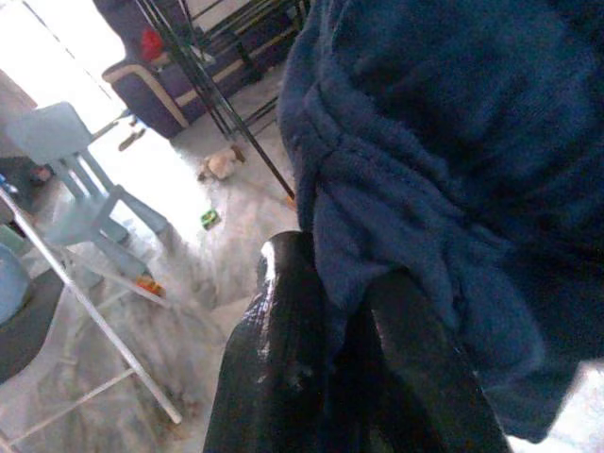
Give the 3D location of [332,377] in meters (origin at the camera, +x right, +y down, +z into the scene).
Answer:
(0.005, 0.027, 0.067)

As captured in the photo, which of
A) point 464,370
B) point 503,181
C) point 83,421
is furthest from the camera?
point 83,421

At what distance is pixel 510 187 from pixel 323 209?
0.04m

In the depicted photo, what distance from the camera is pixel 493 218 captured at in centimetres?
8.4

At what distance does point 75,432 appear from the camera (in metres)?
1.04

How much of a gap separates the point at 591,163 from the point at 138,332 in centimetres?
131.7

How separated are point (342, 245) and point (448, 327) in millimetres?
23

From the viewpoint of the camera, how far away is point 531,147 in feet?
0.24

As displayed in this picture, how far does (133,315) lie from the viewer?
1.26 meters

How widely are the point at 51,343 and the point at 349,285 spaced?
917 mm

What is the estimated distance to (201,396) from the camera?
3.134 ft

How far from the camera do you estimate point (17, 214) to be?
850mm

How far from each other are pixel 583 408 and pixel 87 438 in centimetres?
115.6

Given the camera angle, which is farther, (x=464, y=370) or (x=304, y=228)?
(x=304, y=228)

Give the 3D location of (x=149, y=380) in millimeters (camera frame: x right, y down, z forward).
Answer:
(-376, 377, 916)

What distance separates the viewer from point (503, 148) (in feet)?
0.25

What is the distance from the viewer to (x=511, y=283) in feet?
0.28

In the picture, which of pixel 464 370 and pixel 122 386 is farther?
pixel 122 386

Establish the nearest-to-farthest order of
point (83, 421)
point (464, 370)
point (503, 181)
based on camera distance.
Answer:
point (464, 370) → point (503, 181) → point (83, 421)

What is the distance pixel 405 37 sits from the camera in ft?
0.22

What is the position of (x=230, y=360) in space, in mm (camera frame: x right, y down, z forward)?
(-12, 22, 60)

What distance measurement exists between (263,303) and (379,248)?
0.02 metres
